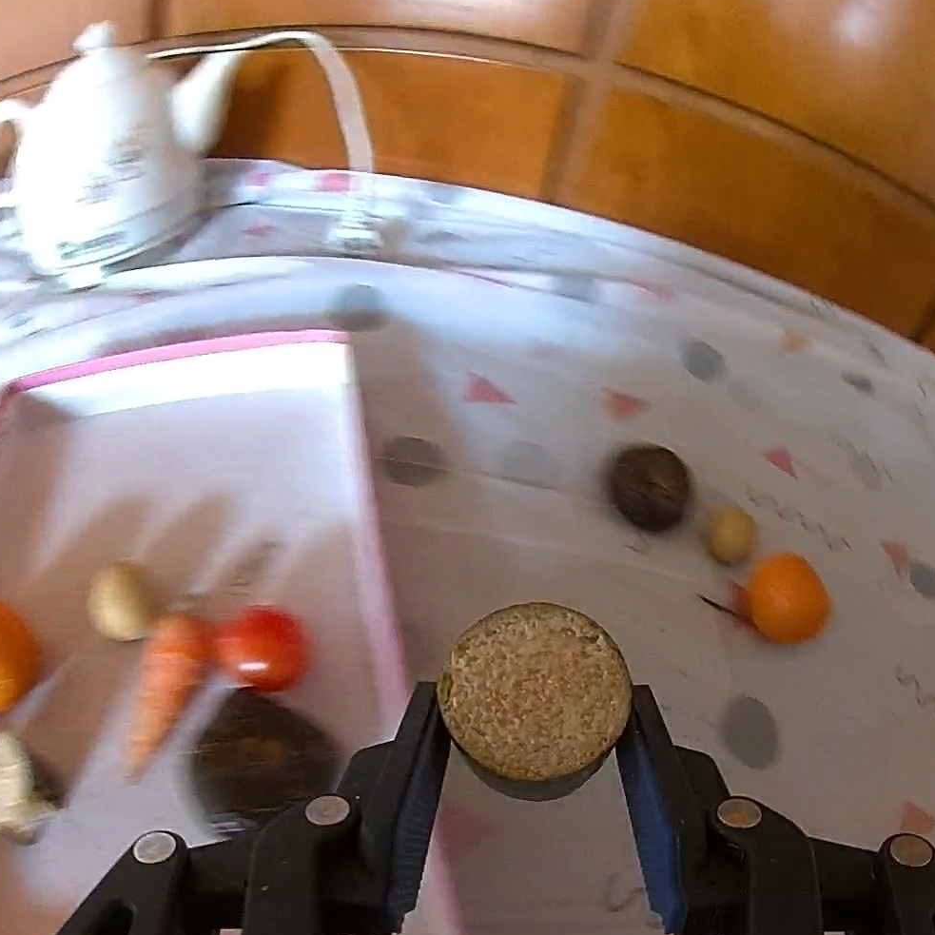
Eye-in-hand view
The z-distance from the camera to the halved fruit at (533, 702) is 10.3 centimetres.
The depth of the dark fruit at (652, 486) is 25.7 centimetres.
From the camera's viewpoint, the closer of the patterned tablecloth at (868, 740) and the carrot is the carrot.
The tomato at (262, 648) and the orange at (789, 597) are 20.1 centimetres apart.
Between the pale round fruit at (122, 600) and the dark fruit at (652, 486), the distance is 21.9 centimetres.
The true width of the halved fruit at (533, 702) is 3.5 centimetres.
